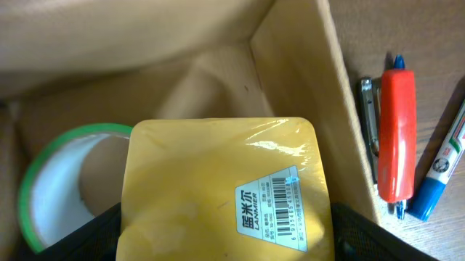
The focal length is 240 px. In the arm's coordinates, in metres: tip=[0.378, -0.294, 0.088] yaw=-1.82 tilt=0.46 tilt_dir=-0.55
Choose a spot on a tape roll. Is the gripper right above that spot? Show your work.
Tape roll: at (55, 213)
Spot straight below the gripper: (230, 214)
Gap right in the image ≈ -0.097 m
Gap up in the image ≈ -0.019 m
Image right, in the arm's axes = (cos(yaw), sin(yaw)) = (cos(-1.82), sin(-1.82)) = (-0.247, -0.969)
Image up, in the arm's axes = (-sin(yaw), cos(yaw)) = (0.969, -0.247)
Move = gap right * image right + gap up * image up = -0.097 * (-0.247, -0.969) + (-0.019) * (0.969, -0.247) = (0.006, 0.099) m
New position = tip + move = (0.378, -0.294) + (0.006, 0.099) = (0.384, -0.195) m
Distance to move = sqrt(0.006^2 + 0.099^2) = 0.099 m
Lined up (within 0.02 m)? 0.099 >= 0.02, so no
